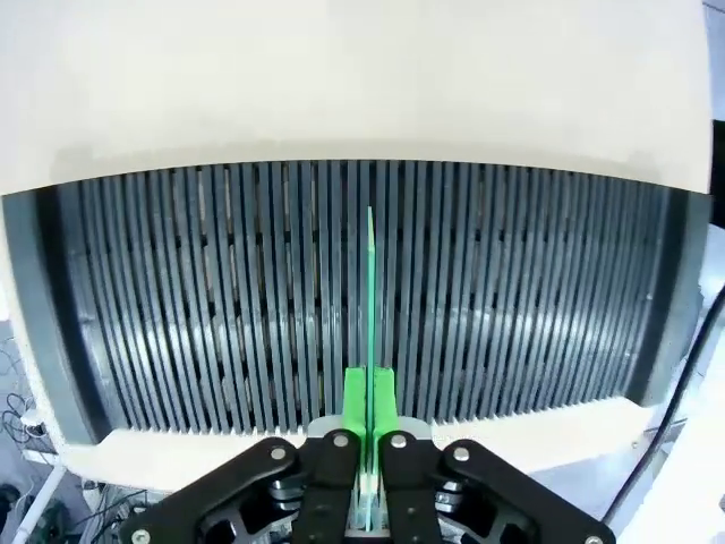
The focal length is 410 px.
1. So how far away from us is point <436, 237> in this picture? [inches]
It's 9.1 inches away.
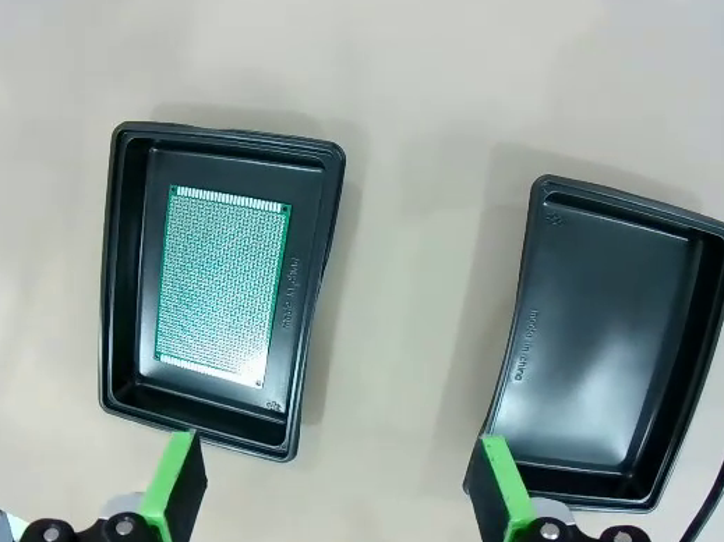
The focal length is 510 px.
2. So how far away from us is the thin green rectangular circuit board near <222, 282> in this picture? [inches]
It's 12.0 inches away.
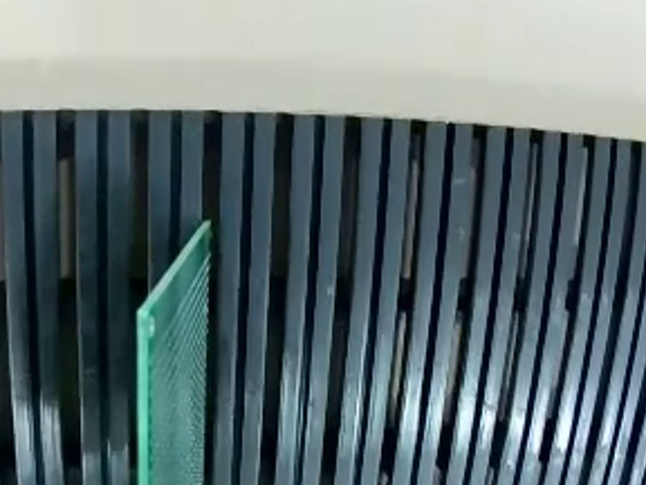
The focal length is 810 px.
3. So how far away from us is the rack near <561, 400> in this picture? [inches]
It's 8.4 inches away.
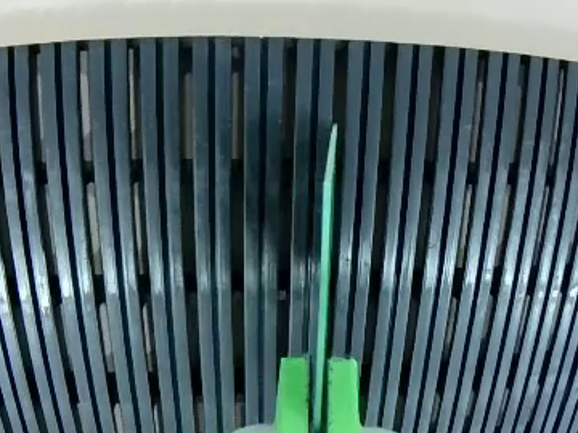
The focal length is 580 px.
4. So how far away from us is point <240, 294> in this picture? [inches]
It's 7.8 inches away.
